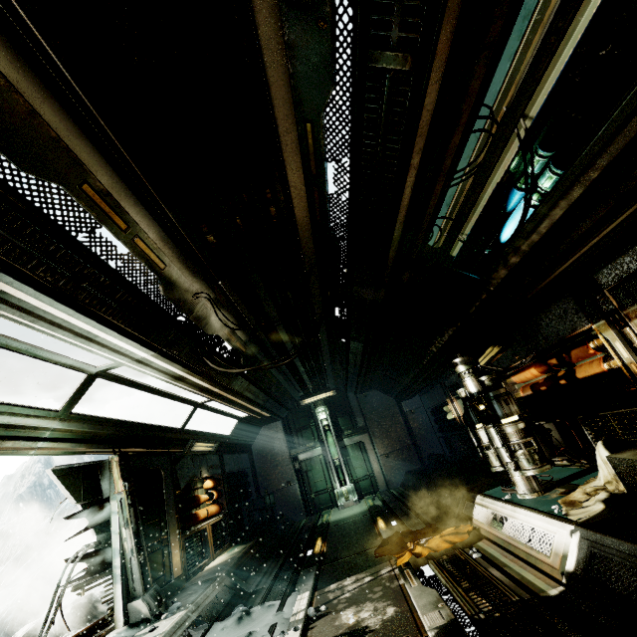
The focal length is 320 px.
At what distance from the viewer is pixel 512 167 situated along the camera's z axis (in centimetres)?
381

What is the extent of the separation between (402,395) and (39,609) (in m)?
17.4

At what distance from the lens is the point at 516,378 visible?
7059 mm

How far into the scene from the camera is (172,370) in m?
5.59

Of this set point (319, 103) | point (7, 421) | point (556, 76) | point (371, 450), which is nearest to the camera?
point (319, 103)

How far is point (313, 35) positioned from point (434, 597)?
5867mm

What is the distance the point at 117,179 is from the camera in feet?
9.52

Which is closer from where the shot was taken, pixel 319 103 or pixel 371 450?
pixel 319 103

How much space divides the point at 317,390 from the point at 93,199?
1262cm

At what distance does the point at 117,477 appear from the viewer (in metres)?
5.66

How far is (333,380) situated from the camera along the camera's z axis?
13.4 m

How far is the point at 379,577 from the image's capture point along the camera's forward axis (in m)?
5.12

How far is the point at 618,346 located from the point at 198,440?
9.26 metres

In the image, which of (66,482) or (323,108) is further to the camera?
(66,482)

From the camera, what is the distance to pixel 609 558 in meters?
3.05

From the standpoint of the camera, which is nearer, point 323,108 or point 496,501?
point 323,108

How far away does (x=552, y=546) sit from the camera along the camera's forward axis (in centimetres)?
377

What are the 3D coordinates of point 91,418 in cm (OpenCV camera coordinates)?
(-359, 158, 503)

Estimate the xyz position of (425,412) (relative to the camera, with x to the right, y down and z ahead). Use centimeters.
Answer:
(480, 422, 1430)

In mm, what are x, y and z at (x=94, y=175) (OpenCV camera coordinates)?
(-1975, -1257, 2803)

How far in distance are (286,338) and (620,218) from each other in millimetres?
6615

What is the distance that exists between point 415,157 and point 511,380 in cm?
638

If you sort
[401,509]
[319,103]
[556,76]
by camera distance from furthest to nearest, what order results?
[401,509], [556,76], [319,103]
